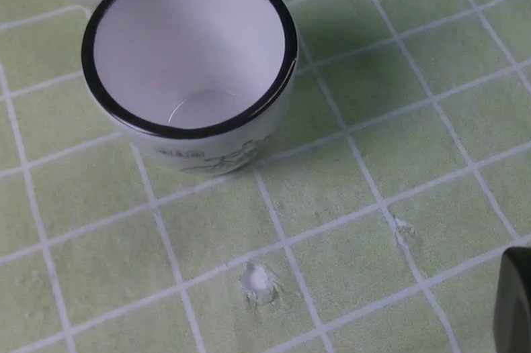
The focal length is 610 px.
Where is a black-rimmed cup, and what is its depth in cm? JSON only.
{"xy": [191, 39], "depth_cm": 25.7}
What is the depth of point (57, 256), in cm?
26.1
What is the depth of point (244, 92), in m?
0.269
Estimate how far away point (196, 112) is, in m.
0.281
